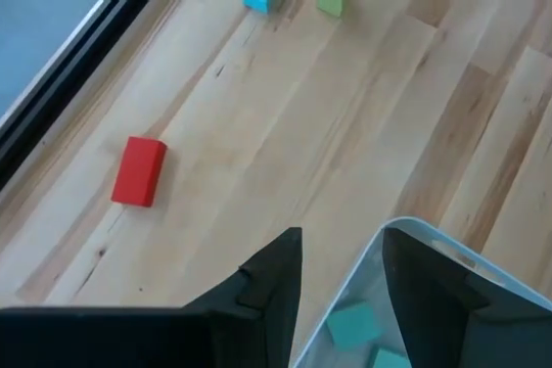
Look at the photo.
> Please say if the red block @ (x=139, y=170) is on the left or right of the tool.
left
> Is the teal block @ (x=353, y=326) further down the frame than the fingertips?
yes
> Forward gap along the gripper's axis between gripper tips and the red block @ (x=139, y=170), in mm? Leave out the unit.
174
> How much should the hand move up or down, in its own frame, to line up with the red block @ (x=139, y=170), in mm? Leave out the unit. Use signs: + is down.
27
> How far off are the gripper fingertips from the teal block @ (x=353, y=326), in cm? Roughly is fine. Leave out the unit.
18
